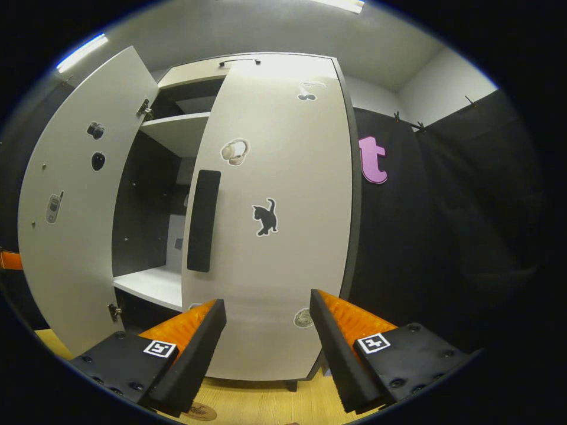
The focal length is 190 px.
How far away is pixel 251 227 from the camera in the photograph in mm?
388

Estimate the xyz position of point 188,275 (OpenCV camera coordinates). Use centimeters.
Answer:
(-20.9, 16.1, 36.3)

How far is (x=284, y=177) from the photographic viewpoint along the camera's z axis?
1.328ft

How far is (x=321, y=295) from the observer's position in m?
0.14

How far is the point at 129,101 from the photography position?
379mm

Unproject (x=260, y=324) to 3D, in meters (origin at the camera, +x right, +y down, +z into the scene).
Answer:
(-0.046, 0.293, 0.364)

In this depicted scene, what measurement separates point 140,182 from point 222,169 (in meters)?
0.51

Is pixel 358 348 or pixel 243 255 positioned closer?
pixel 358 348

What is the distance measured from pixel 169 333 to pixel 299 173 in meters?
0.39

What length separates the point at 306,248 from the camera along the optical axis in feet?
1.26

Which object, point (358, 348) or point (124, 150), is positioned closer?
point (358, 348)

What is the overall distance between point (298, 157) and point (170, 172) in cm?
71.0

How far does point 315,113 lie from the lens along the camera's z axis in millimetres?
430

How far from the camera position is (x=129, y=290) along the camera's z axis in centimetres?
43.7

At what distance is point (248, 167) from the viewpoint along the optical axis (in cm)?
40.5

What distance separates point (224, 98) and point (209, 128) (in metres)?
0.13

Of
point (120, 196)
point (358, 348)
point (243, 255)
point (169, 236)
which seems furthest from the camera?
point (169, 236)

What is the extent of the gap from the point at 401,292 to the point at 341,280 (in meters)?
0.91

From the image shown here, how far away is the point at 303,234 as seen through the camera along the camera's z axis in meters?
0.39

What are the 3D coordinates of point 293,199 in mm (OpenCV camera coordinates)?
(21, -30, 399)

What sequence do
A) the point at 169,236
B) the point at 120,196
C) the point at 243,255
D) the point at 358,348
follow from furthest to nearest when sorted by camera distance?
1. the point at 169,236
2. the point at 120,196
3. the point at 243,255
4. the point at 358,348

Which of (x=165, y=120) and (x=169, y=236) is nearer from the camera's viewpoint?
(x=165, y=120)

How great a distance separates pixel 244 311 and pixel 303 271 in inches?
6.76
